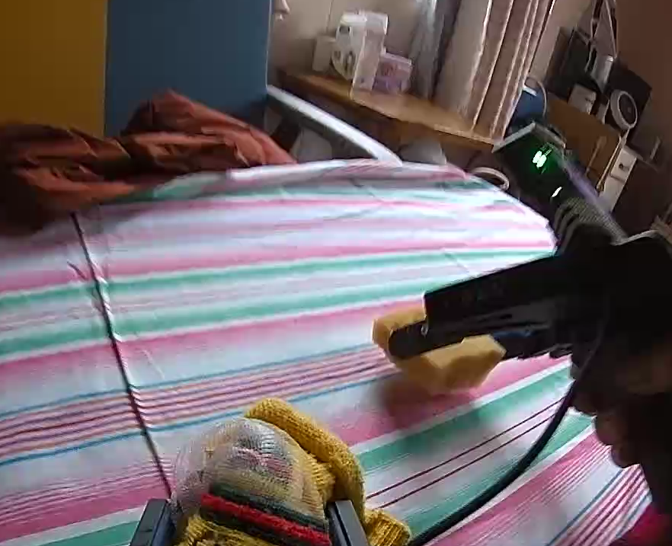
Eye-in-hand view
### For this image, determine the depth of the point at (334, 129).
Somewhere near 88.7cm.

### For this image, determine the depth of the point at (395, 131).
Somewhere near 103.4cm.

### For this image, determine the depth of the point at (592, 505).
Somewhere near 25.5cm.

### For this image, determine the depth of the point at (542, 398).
Somewhere near 33.8cm.

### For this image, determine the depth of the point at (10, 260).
Somewhere near 29.0cm.

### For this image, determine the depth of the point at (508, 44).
Somewhere near 148.2cm.

